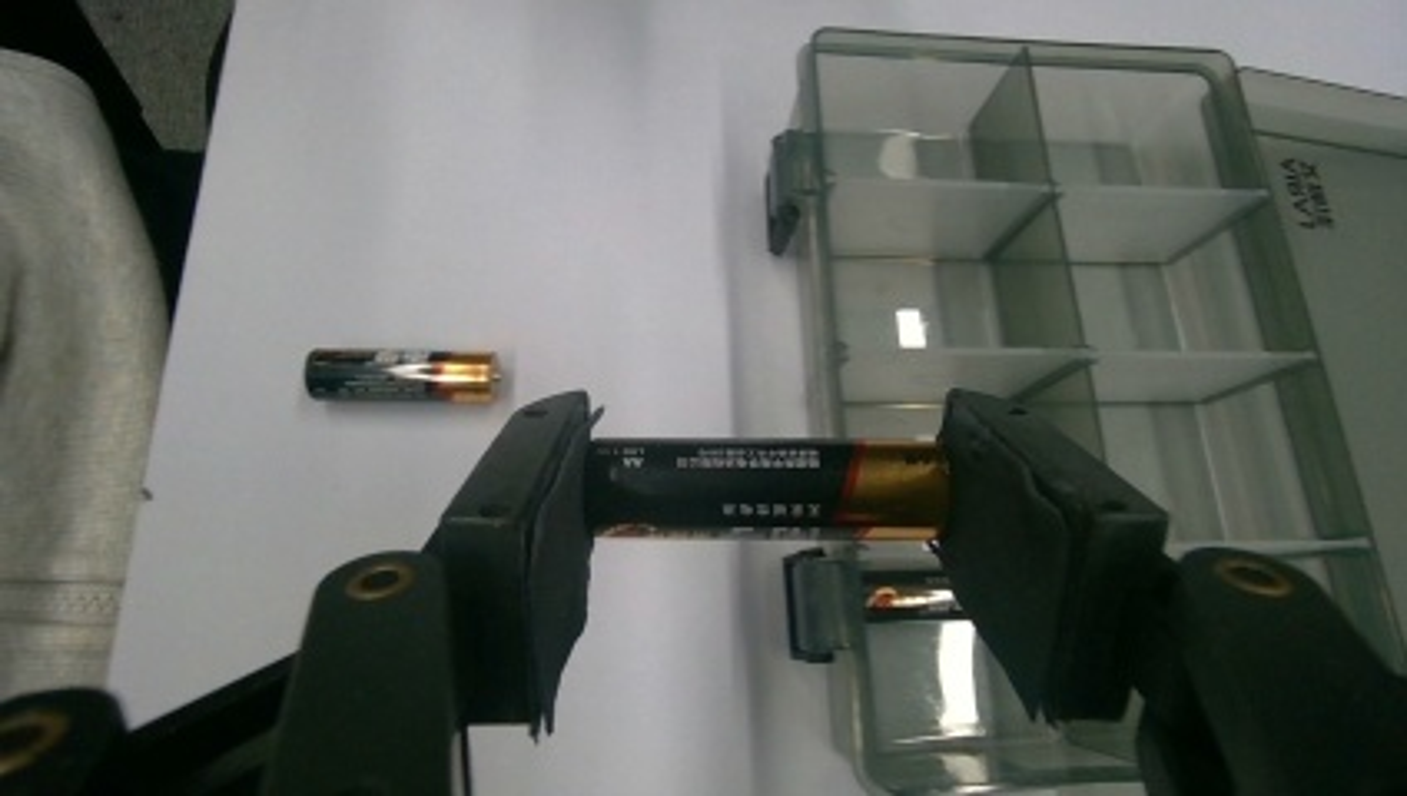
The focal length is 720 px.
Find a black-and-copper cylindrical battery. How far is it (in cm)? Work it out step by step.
Location: (350, 373)
Edge pixels: (306, 373), (499, 377)
Apparent size = √((499 − 306)² + (377 − 373)²) = 193 px
True size ≈ 5.0 cm
Depth = focal length × true size ÷ apparent size = 720 × 5.0 ÷ 193 = 18.7 cm
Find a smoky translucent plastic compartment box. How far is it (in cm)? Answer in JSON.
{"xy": [1043, 247], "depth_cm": 19.7}
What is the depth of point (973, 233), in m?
0.214
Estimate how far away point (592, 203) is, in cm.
22.5
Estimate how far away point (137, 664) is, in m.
0.178
